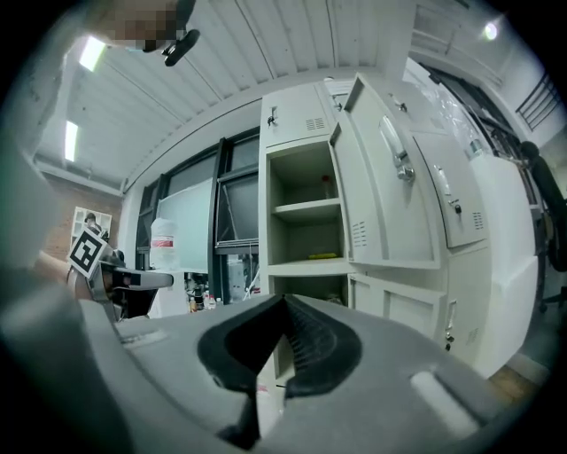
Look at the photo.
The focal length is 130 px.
nearer of the small top door located at column 291, row 116 and the point at column 221, row 282 = small top door located at column 291, row 116
camera-to-bare shelves located at column 306, row 208 distance (millimeters) = 487
the point at column 313, row 143 camera depth (millimeters) = 448
camera range to the point at column 178, row 223 (millimeters) = 1763
